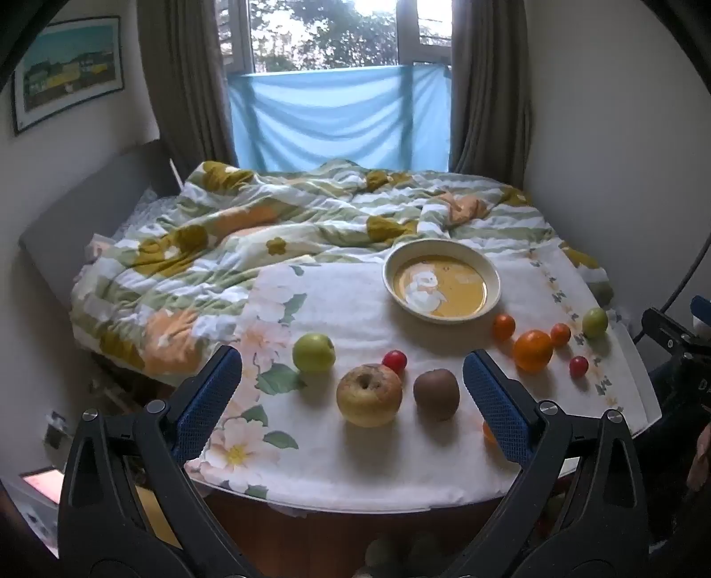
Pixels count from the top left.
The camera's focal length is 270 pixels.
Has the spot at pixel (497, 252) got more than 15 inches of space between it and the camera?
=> yes
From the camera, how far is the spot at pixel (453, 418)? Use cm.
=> Roughly 27.9 centimetres from the viewpoint.
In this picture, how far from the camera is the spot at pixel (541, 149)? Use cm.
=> Around 106.8 centimetres.
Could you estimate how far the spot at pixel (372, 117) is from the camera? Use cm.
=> About 141.2 centimetres.
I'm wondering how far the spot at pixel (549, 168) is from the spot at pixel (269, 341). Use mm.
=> It's about 1413 millimetres.
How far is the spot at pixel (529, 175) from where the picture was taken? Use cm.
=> Depth: 123.9 centimetres.
